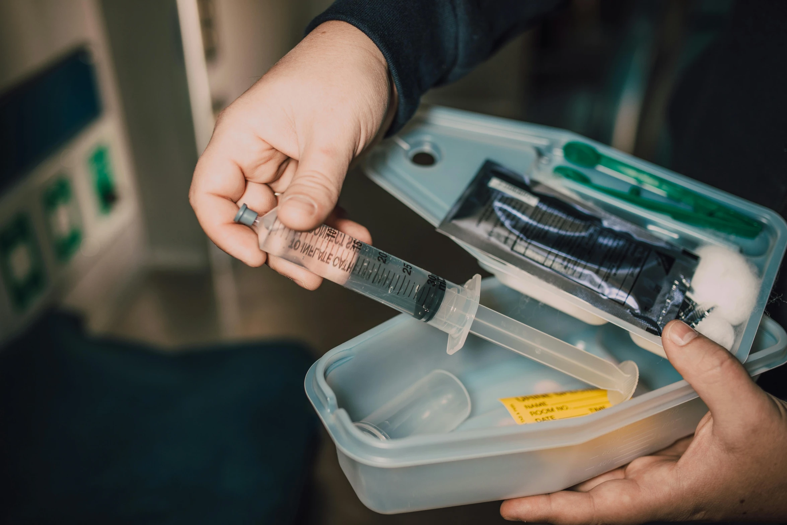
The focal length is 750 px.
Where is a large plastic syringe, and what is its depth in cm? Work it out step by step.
Location: (430, 299)
Endpoints: (235, 217), (635, 387)
Apparent size = √((635 − 235)² + (387 − 217)²) = 435 px
True size ≈ 20.3 cm
Distance from the camera = focal length × true size / apparent size = 750 × 20.3 / 435 = 35.0 cm
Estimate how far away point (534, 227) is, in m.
0.379
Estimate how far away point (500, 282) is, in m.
0.376
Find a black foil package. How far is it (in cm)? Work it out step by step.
Location: (573, 246)
Endpoints: (462, 196), (684, 298)
Apparent size = √((684 − 462)² + (298 − 196)²) = 244 px
True size ≈ 12.2 cm
Distance from the camera = focal length × true size / apparent size = 750 × 12.2 / 244 = 37.5 cm
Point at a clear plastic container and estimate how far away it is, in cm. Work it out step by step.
Location: (421, 408)
Endpoints: (361, 430), (467, 391)
Apparent size = √((467 − 361)² + (430 − 391)²) = 113 px
True size ≈ 5.4 cm
Distance from the camera = focal length × true size / apparent size = 750 × 5.4 / 113 = 35.8 cm
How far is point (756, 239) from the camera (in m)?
0.391
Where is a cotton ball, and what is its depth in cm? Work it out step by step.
Location: (725, 283)
Endpoints: (704, 246), (745, 320)
Apparent size = √((745 − 704)² + (320 − 246)²) = 85 px
True size ≈ 4.1 cm
Distance from the camera = focal length × true size / apparent size = 750 × 4.1 / 85 = 36.2 cm
